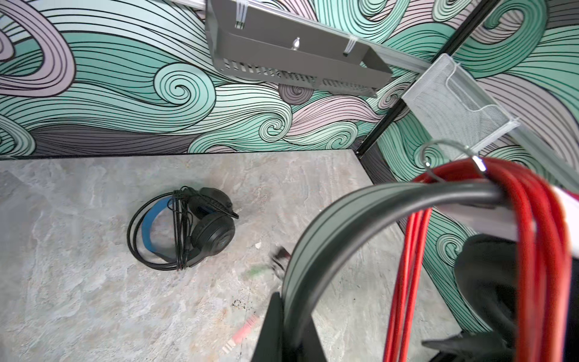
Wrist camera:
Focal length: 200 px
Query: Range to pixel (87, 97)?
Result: Approximately 44.2cm.
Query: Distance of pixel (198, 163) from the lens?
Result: Approximately 62.2cm.
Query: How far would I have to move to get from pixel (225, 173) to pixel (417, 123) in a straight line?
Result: Approximately 72.2cm.
